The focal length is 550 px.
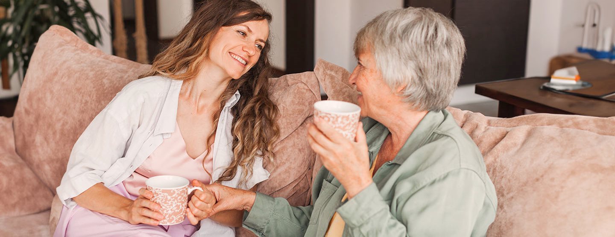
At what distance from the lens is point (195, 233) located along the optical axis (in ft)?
5.22

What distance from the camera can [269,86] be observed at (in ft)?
5.74

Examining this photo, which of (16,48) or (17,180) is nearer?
(17,180)

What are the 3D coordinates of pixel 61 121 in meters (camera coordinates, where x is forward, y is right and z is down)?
(1.93, -0.87, 0.01)

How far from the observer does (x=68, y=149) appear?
1.91m

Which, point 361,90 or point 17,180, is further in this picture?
point 17,180

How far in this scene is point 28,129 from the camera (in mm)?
2031

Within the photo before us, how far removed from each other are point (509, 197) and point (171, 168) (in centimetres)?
93

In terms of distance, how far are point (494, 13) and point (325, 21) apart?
1.60m

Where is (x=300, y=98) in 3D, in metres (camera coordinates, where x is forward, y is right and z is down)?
(1.62, -0.02, -0.06)

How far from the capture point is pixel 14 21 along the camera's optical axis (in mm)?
3516

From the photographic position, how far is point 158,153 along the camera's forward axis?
63.1 inches

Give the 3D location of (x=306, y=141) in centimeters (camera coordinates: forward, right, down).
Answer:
(160, 0, 7)

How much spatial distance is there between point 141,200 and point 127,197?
11.0 inches

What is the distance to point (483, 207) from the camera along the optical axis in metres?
1.11

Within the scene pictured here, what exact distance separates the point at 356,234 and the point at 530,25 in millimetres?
4869

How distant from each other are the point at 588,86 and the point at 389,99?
2.04 m

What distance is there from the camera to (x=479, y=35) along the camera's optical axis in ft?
16.4

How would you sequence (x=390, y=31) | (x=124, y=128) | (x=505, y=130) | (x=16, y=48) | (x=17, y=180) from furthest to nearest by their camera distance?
(x=16, y=48)
(x=17, y=180)
(x=124, y=128)
(x=505, y=130)
(x=390, y=31)

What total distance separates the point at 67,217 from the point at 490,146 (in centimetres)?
116

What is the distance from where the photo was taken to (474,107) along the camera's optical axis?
5.07 metres

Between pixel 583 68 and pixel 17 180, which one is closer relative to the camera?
pixel 17 180

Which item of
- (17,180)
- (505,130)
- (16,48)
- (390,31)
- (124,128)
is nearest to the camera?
(390,31)
